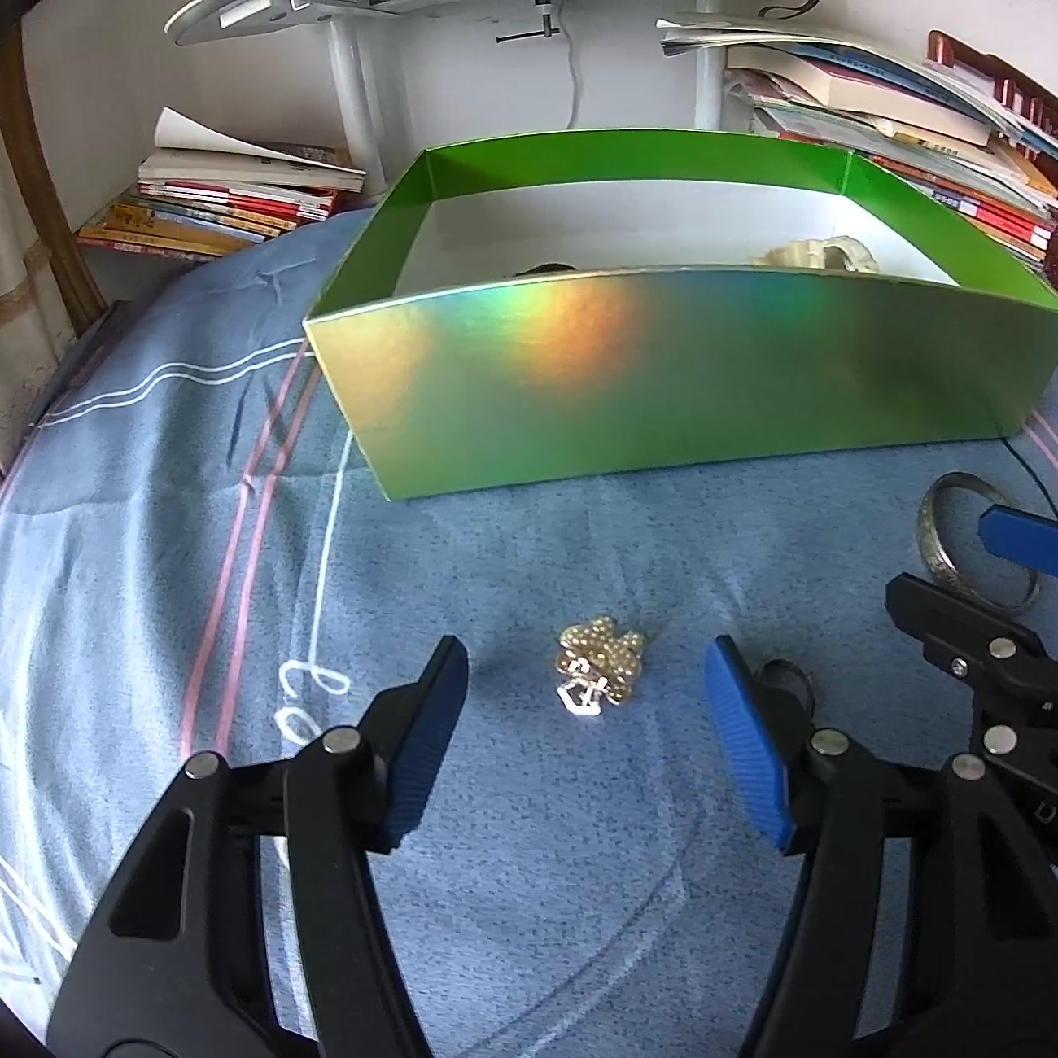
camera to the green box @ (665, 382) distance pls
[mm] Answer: 133 mm from the camera.
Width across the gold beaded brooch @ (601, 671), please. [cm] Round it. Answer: The gold beaded brooch @ (601, 671): about 2 cm.
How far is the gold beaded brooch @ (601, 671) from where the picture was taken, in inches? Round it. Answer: The depth is 4 in.
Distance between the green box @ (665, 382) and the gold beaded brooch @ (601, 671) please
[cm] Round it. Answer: That's roughly 8 cm.
